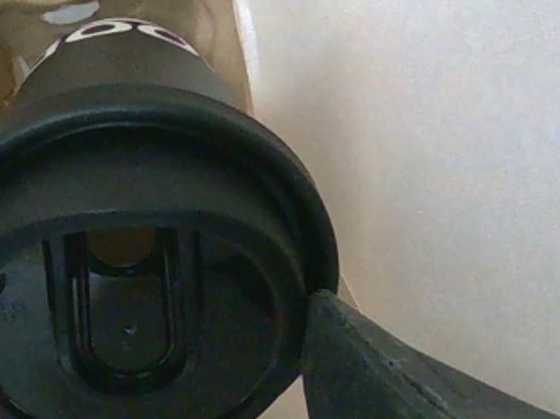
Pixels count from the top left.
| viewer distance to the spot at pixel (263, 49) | 276 millimetres |
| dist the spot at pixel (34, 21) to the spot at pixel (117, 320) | 143 millimetres |
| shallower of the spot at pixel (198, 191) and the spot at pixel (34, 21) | the spot at pixel (198, 191) |
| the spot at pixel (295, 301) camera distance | 141 millimetres |
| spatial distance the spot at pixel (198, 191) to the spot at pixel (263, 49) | 158 millimetres |
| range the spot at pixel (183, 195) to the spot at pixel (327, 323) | 33 millimetres |
